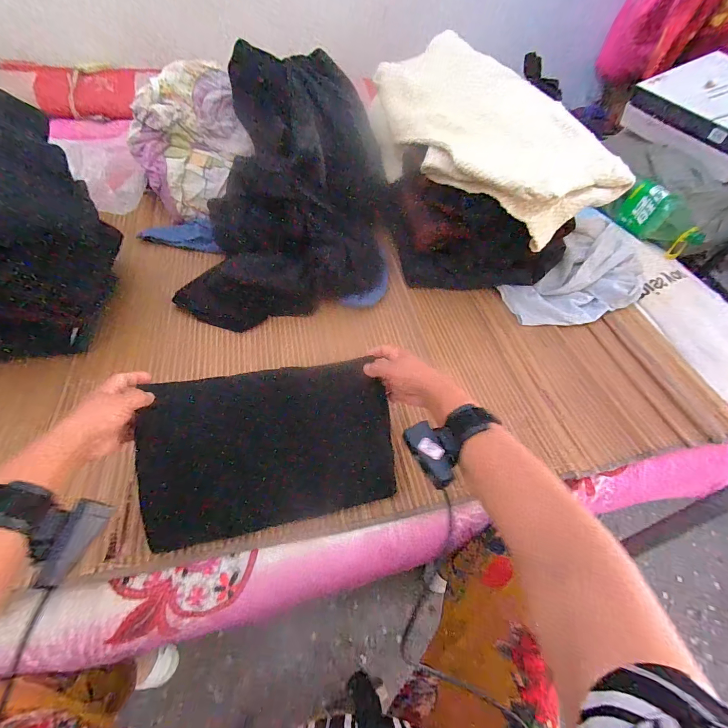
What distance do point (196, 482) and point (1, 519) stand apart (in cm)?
18.3

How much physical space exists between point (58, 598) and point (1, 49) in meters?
1.382

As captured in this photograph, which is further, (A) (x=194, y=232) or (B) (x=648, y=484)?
(A) (x=194, y=232)

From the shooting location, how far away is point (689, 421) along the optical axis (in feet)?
1.806

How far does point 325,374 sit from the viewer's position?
47.3 centimetres

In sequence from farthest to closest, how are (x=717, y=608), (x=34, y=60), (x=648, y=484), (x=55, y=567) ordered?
(x=34, y=60), (x=717, y=608), (x=648, y=484), (x=55, y=567)

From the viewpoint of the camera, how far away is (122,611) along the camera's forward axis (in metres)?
0.382

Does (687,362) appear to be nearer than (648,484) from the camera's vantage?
No

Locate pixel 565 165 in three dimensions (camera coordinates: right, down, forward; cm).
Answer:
(31.6, -31.2, 53.2)

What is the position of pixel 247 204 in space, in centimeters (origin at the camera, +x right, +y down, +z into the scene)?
(-21.7, -29.5, 62.8)

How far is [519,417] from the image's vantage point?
0.555 metres

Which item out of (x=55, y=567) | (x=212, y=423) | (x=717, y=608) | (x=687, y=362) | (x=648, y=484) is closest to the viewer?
(x=55, y=567)

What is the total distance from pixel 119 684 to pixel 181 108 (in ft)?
3.149

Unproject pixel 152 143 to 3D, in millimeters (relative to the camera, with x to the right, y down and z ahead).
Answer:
(-414, -432, 662)

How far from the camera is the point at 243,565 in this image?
0.419m

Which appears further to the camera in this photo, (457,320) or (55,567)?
(457,320)

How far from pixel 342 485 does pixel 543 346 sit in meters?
0.459

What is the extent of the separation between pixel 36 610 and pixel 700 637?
1.159m

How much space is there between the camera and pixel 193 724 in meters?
0.601

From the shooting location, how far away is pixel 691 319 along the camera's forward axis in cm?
66.5

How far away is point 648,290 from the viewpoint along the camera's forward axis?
27.57 inches

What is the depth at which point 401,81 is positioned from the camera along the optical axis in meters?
0.617

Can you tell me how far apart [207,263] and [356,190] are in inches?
13.08
